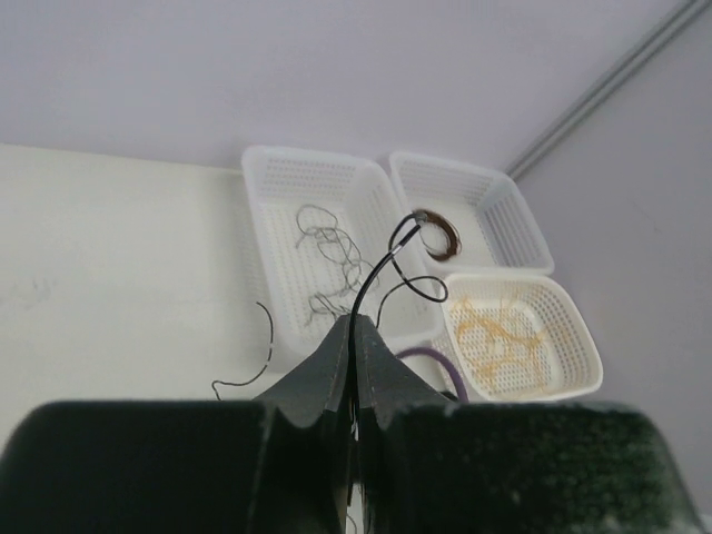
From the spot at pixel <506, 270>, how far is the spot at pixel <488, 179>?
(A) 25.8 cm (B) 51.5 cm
(A)
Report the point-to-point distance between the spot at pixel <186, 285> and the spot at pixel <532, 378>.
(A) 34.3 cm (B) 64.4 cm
(B)
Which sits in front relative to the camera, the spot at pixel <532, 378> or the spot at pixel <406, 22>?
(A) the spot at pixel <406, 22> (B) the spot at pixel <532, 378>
(A)
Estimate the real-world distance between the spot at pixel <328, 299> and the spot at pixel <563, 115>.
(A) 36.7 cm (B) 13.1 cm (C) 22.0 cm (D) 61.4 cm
(D)
